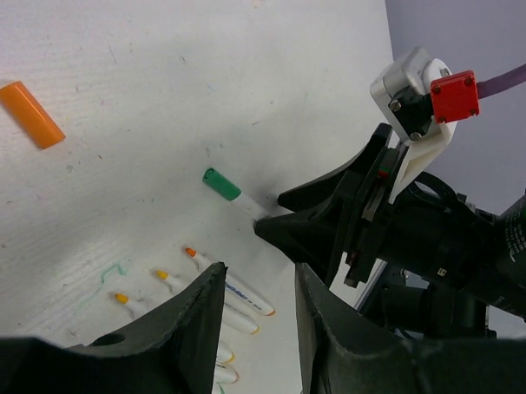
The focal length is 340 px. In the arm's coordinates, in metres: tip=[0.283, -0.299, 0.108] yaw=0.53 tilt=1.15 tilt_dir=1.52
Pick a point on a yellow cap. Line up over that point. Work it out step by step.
Yellow cap: at (122, 298)
Spot straight below the gripper: (143, 252)
Error right in the image ≈ -0.015 m
Error up in the image ≈ -0.026 m
Image right, in the arm's axes = (cos(yaw), sin(yaw)) = (cos(0.53), sin(0.53)) = (0.863, 0.506)
Image up, in the arm's axes = (-sin(yaw), cos(yaw)) = (-0.506, 0.863)
Move = error right × image right + error up × image up = -0.015 × (0.863, 0.506) + (-0.026) × (-0.506, 0.863) = (0.000, -0.030) m
Goal = tip + move = (0.283, -0.299) + (0.000, -0.030) = (0.283, -0.329) m
Length of the move = √(0.000² + (-0.030)²) = 0.030 m
Already lined up (within 0.02 m)? 0.030 ≥ 0.02, so no
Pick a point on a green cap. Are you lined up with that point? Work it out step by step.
Green cap: at (213, 178)
Spot straight below the gripper: (143, 252)
Error right in the image ≈ 0.053 m
Error up in the image ≈ 0.051 m
Image right, in the arm's axes = (cos(yaw), sin(yaw)) = (cos(0.53), sin(0.53)) = (0.863, 0.506)
Image up, in the arm's axes = (-sin(yaw), cos(yaw)) = (-0.506, 0.863)
Move = error right × image right + error up × image up = 0.053 × (0.863, 0.506) + 0.051 × (-0.506, 0.863) = (0.020, 0.071) m
Goal = tip + move = (0.283, -0.299) + (0.020, 0.071) = (0.303, -0.228) m
Length of the move = √(0.020² + 0.071²) = 0.074 m
Lined up (within 0.02 m)? 0.074 ≥ 0.02, so no
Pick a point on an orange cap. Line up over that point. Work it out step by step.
Orange cap: at (20, 103)
Spot straight below the gripper: (143, 252)
Error right in the image ≈ -0.067 m
Error up in the image ≈ 0.074 m
Image right, in the arm's axes = (cos(yaw), sin(yaw)) = (cos(0.53), sin(0.53)) = (0.863, 0.506)
Image up, in the arm's axes = (-sin(yaw), cos(yaw)) = (-0.506, 0.863)
Move = error right × image right + error up × image up = -0.067 × (0.863, 0.506) + 0.074 × (-0.506, 0.863) = (-0.095, 0.030) m
Goal = tip + move = (0.283, -0.299) + (-0.095, 0.030) = (0.188, -0.269) m
Length of the move = √((-0.095)² + 0.030²) = 0.100 m
Already lined up (within 0.02 m)? 0.100 ≥ 0.02, so no
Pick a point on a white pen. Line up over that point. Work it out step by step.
White pen: at (236, 286)
Spot straight below the gripper: (143, 252)
Error right in the image ≈ 0.081 m
Error up in the image ≈ -0.034 m
Image right, in the arm's axes = (cos(yaw), sin(yaw)) = (cos(0.53), sin(0.53)) = (0.863, 0.506)
Image up, in the arm's axes = (-sin(yaw), cos(yaw)) = (-0.506, 0.863)
Move = error right × image right + error up × image up = 0.081 × (0.863, 0.506) + (-0.034) × (-0.506, 0.863) = (0.087, 0.012) m
Goal = tip + move = (0.283, -0.299) + (0.087, 0.012) = (0.370, -0.287) m
Length of the move = √(0.087² + 0.012²) = 0.088 m
Already lined up (within 0.02 m)? 0.088 ≥ 0.02, so no
